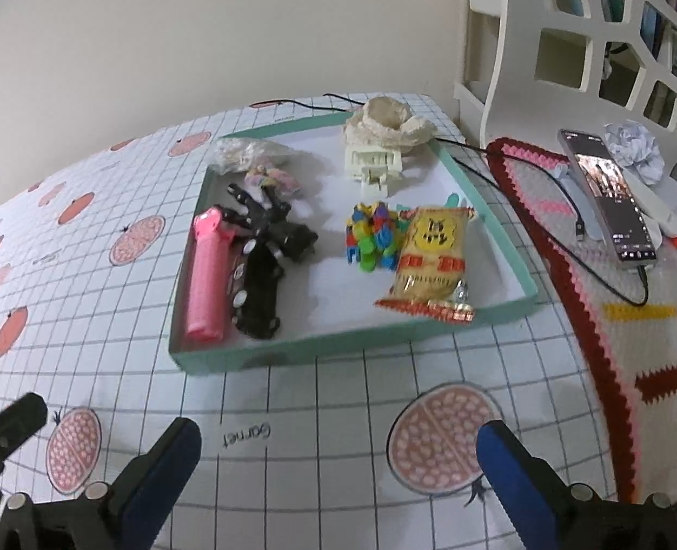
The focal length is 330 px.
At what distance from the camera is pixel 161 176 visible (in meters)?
0.376

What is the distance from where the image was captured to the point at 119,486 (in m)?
0.055

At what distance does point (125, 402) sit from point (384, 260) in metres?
0.206

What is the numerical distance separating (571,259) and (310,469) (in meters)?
0.269

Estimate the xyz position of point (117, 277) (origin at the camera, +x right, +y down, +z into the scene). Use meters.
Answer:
(-0.205, -0.005, 0.263)

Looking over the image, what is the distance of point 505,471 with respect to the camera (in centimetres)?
7.2

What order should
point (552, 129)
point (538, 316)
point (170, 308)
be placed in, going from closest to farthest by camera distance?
1. point (538, 316)
2. point (170, 308)
3. point (552, 129)

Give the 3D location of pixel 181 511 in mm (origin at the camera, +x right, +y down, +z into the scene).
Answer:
(-89, 128, 135)

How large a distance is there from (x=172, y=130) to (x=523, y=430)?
24.31 inches

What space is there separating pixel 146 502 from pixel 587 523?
103 millimetres

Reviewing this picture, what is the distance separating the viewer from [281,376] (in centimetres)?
19.0

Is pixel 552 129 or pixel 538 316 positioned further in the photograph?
pixel 552 129

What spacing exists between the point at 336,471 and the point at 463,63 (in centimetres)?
64.5

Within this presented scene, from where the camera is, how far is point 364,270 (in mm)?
232

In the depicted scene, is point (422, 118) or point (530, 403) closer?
point (530, 403)

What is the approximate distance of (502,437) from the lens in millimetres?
80

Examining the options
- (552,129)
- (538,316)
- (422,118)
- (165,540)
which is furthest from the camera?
(552,129)

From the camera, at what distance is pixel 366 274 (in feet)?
0.766

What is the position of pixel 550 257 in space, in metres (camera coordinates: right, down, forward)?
(0.181, -0.021, 0.246)

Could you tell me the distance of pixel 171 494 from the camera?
6.9cm

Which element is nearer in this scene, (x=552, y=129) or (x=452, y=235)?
(x=452, y=235)

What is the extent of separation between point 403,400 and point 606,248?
27.2 centimetres

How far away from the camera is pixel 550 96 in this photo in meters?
0.290
